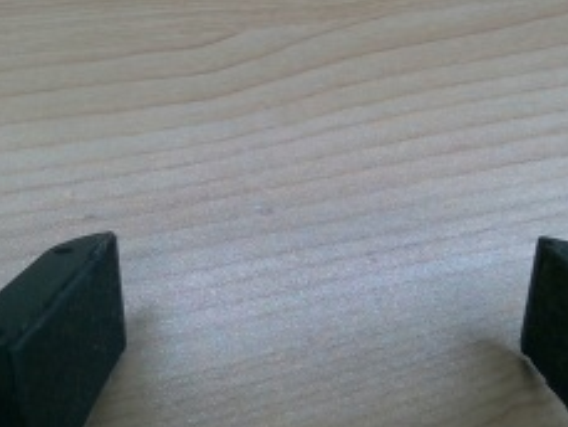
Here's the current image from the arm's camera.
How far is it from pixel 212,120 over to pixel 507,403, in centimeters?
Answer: 9.1 centimeters
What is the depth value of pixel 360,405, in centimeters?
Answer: 10.0 centimeters or so.
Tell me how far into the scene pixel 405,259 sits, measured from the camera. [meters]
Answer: Maybe 0.118 meters.
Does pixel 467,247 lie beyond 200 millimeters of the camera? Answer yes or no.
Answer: no
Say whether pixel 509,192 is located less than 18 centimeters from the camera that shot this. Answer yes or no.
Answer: yes
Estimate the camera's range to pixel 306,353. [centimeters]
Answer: It's about 10.5 centimeters away.
